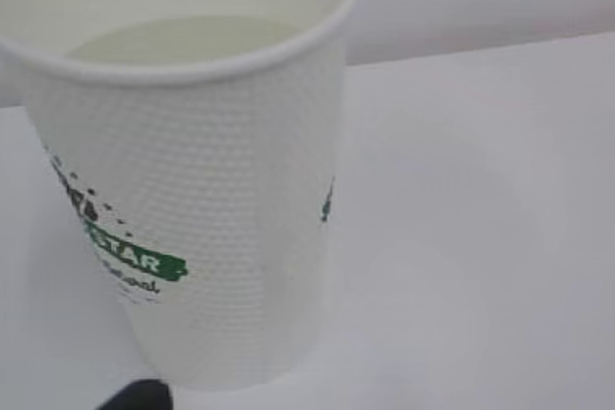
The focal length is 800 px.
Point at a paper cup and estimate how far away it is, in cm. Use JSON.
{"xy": [185, 138], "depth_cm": 16.9}
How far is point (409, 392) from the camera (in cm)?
24.0
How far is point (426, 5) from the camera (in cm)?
40.6
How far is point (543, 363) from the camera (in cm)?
25.0
